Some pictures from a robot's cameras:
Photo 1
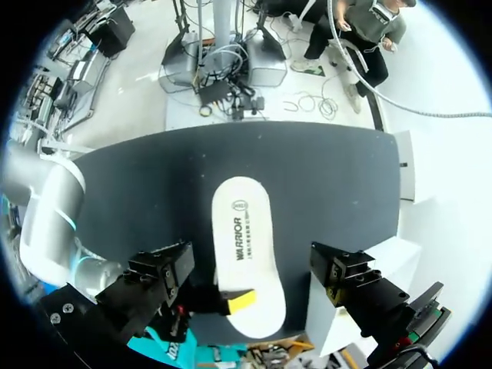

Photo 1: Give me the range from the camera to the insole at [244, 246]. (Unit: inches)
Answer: The insole at [244, 246] is at a depth of 7.0 inches.
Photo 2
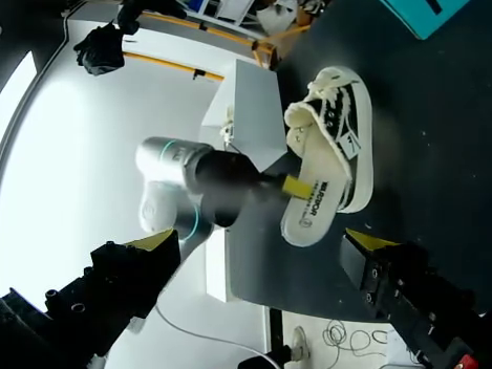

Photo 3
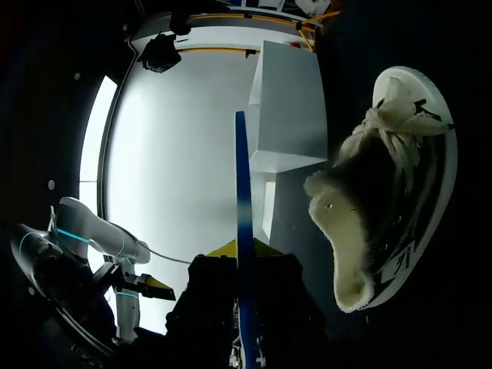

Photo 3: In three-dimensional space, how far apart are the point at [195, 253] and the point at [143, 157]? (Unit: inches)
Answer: The real-world distance between the point at [195, 253] and the point at [143, 157] is approximately 46.5 inches.
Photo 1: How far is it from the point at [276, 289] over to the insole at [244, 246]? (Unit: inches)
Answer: The segment joining the point at [276, 289] and the insole at [244, 246] has a length of 3.0 inches.
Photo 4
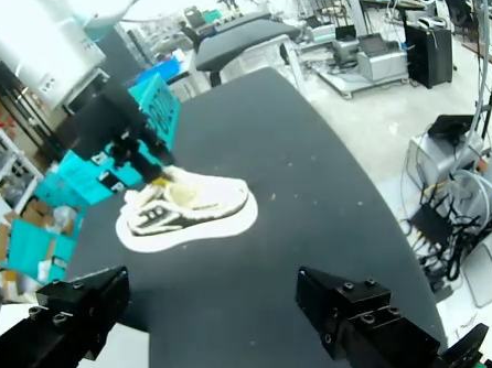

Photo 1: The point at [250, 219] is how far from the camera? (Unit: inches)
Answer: The picture puts the point at [250, 219] at a depth of 7.1 inches.
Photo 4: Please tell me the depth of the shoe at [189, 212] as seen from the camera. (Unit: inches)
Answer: The distance from the camera to the shoe at [189, 212] is 12.1 inches.
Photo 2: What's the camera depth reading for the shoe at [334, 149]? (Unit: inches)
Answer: The shoe at [334, 149] appears at a camera distance of 10.7 inches.
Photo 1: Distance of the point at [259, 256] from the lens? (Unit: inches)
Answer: The range from the camera to the point at [259, 256] is 7.1 inches.
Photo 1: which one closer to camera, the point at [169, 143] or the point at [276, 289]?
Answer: Checking the point at [169, 143] against the point at [276, 289], the one with less depth is the point at [276, 289].
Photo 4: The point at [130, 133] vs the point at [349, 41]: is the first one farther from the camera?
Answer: no
